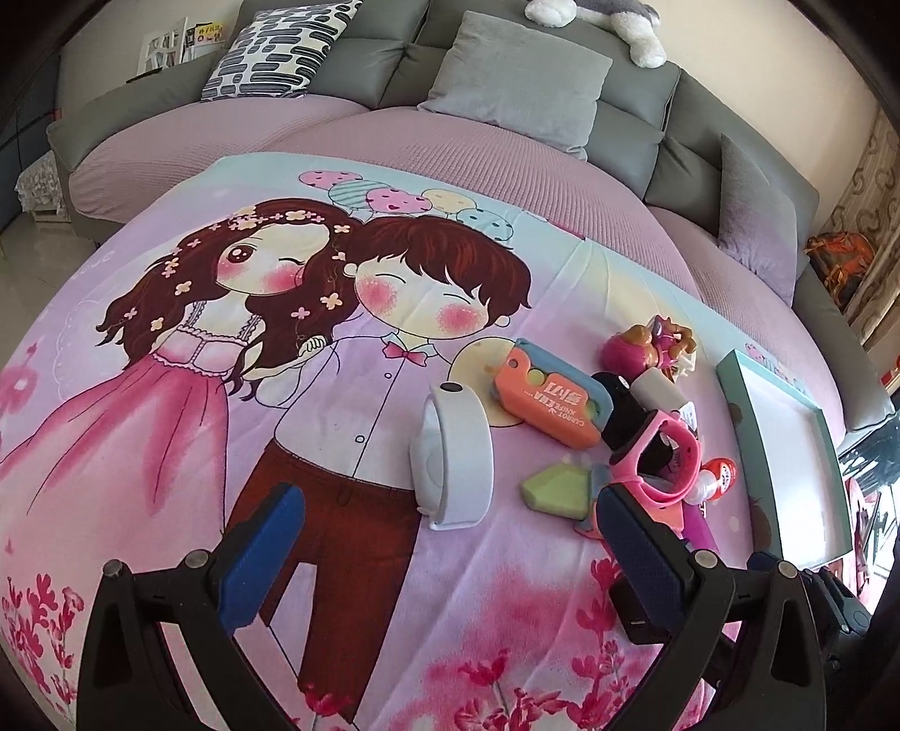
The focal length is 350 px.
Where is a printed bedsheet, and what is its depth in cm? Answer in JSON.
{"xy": [169, 450], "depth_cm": 12.5}
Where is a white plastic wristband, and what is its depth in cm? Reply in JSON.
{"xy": [454, 454], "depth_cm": 12.4}
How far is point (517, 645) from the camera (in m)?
0.122
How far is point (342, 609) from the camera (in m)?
0.115
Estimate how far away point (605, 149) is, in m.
0.681
